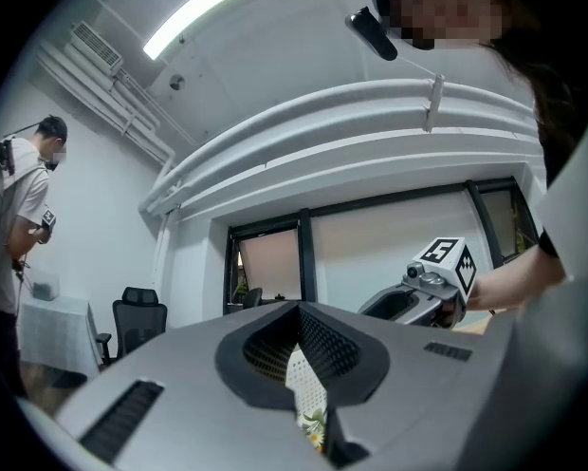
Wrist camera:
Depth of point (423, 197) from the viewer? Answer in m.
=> 1.020 meters
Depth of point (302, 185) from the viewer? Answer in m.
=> 1.107 meters
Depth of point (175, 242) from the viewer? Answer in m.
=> 1.653 meters
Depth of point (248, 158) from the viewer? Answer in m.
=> 0.954 meters
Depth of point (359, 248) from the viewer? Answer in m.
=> 1.140 meters
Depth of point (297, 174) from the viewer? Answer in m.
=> 1.160 meters
